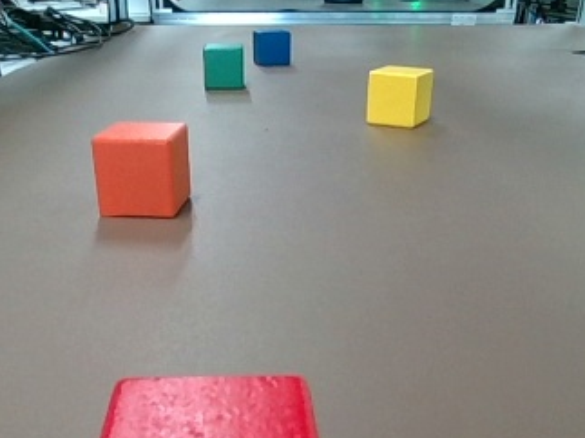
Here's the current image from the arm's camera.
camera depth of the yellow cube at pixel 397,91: 664 mm
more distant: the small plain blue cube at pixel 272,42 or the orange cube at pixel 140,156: the small plain blue cube
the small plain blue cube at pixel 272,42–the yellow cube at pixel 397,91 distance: 469 mm
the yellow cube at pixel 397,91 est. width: 61 mm
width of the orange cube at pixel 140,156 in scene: 58 mm
